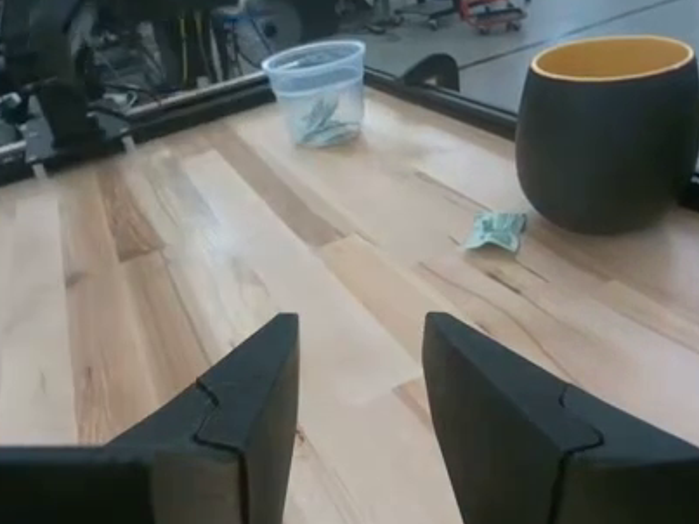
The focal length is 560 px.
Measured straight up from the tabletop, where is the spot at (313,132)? 0.6 inches
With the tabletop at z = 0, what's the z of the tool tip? 5.7 inches
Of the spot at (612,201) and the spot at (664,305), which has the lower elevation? the spot at (664,305)
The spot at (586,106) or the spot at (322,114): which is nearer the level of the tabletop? the spot at (322,114)
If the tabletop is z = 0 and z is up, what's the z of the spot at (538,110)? 3.4 inches
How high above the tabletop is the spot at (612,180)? 2.0 inches
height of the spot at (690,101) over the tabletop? 3.4 inches
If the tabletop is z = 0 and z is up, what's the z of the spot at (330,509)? 0.0 inches
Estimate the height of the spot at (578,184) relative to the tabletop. 1.8 inches
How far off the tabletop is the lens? 8.5 inches
